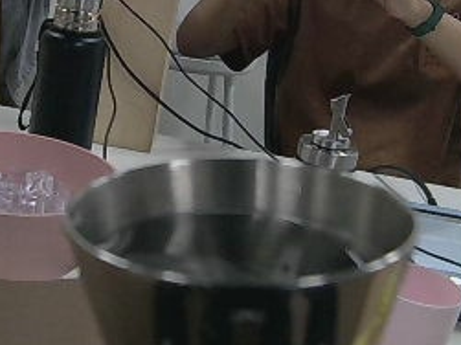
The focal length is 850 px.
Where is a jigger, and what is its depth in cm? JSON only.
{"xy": [228, 331], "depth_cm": 17.1}
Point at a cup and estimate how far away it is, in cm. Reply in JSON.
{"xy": [428, 301], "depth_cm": 67.4}
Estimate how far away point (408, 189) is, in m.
1.12
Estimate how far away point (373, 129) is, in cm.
149.4
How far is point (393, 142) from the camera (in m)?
1.49
